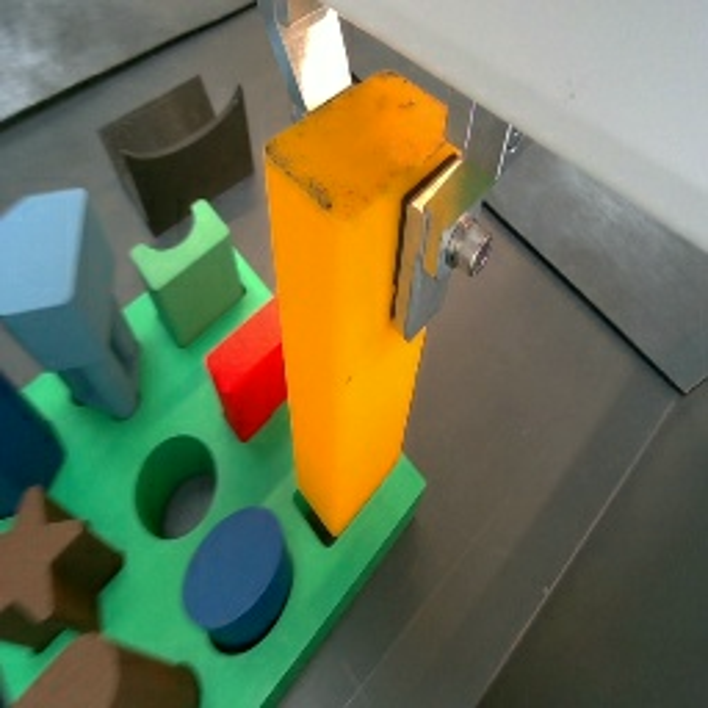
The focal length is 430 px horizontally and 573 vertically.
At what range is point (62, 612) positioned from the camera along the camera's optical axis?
0.205m

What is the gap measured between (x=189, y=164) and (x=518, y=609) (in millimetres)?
398

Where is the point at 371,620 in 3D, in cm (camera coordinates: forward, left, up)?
(29.0, -1.8, -13.3)

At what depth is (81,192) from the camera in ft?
0.780

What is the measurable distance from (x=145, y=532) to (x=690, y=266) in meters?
0.444

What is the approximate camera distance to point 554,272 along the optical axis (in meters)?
0.418

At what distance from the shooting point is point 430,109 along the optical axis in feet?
0.414

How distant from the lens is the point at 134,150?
459 mm

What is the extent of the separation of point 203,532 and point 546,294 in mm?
335

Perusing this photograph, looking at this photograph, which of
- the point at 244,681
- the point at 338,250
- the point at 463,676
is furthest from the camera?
the point at 463,676

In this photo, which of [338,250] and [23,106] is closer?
[338,250]

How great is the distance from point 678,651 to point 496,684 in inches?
4.40

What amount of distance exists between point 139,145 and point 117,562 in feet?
1.138

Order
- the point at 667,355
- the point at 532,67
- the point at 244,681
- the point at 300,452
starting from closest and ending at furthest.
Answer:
the point at 532,67 < the point at 300,452 < the point at 244,681 < the point at 667,355

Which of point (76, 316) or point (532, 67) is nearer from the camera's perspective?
point (532, 67)

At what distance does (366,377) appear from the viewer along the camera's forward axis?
0.508 feet

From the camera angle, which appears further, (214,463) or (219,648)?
(214,463)

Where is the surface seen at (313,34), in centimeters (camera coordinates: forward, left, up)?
(12.2, 0.9, 6.9)

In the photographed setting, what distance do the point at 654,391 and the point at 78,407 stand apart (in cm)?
45.2

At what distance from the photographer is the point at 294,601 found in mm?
248

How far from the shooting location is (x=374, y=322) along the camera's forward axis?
0.141m

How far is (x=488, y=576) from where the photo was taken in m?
0.302

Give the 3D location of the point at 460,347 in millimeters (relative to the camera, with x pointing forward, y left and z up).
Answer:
(381, -101, 7)
